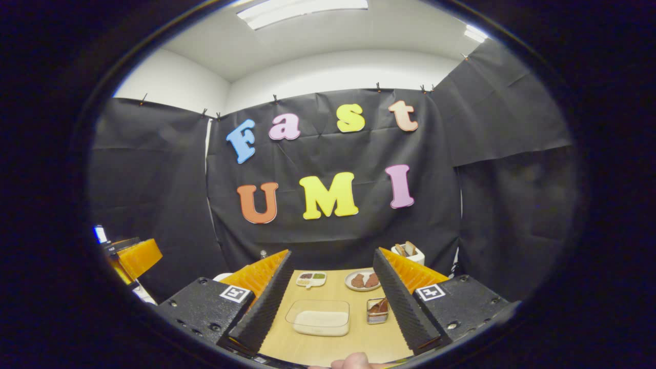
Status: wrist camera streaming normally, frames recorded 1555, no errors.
Depth-wise, the small sectioned dish near (311, 278) or the spot near (408, 252): which comes first? Format: JSON Answer: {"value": "spot near (408, 252)"}
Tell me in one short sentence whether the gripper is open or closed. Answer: The gripper is open.
Say whether the surface at (467, 162) sits closer to the lens than the surface at (318, 94) does. Format: JSON Answer: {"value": true}
Is the surface at (218, 130) nearer than 260 centimetres to the camera or not? Format: JSON Answer: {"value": true}
If I'm looking through this camera, how far away is the surface at (270, 142)? Give it in cm. Format: JSON Answer: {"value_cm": 113}
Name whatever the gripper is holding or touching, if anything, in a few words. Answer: Nothing
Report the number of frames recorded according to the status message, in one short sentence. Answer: The status message gives 1555 frames recorded.
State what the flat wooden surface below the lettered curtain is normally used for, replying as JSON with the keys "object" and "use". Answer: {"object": "table", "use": "holding things at a convenient height for working or eating"}
